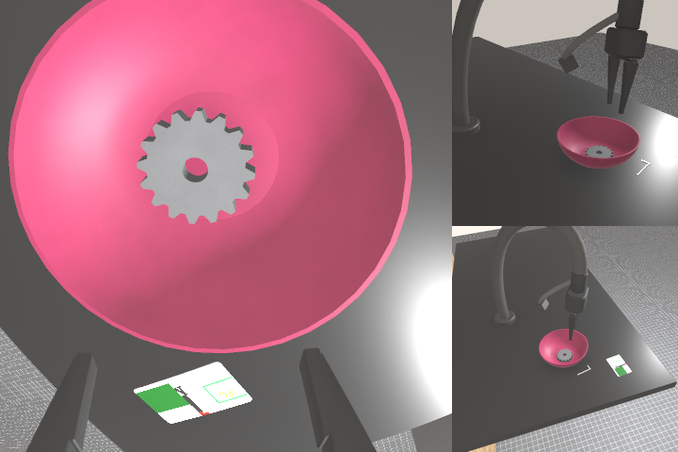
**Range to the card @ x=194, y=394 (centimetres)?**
28.9cm

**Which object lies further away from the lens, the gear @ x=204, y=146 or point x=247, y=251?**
point x=247, y=251

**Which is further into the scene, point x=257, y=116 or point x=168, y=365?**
point x=168, y=365

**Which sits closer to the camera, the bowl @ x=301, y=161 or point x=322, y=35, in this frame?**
point x=322, y=35

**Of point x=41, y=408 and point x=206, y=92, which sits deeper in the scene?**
point x=41, y=408

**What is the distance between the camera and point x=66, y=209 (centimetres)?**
18.7cm

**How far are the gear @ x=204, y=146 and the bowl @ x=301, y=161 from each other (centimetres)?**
5.2cm

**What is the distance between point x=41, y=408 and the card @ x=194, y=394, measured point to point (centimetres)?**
214.6cm

